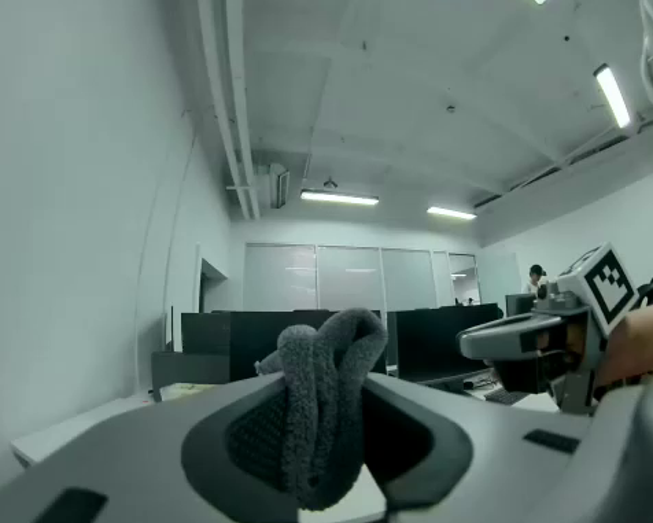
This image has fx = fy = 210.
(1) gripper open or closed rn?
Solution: Closed on something
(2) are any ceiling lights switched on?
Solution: Yes, several of the ceiling lights are on.
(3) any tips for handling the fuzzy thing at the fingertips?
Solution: It looks soft and floppy, so keep a steady grip and move slowly so it doesn't slip or unfold.
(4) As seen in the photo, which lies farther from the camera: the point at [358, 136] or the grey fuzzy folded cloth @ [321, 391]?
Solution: the point at [358, 136]
